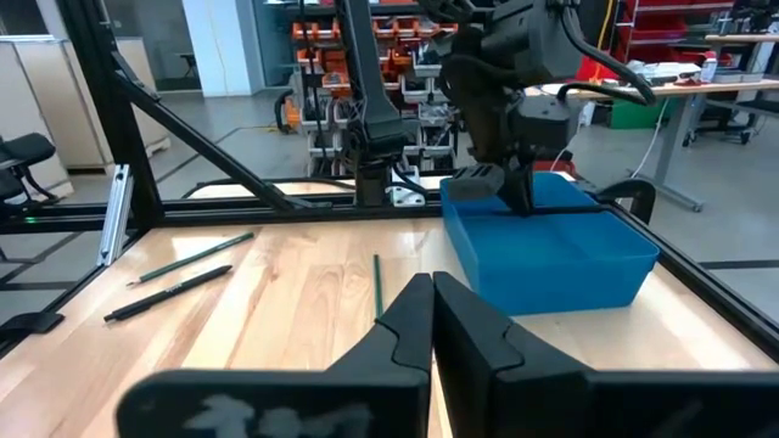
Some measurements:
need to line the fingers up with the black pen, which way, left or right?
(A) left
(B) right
A

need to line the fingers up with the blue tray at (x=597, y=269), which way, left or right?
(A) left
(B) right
B

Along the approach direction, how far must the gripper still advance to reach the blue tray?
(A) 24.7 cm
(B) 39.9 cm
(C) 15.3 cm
A

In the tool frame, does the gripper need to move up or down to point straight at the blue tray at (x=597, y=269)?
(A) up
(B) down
B

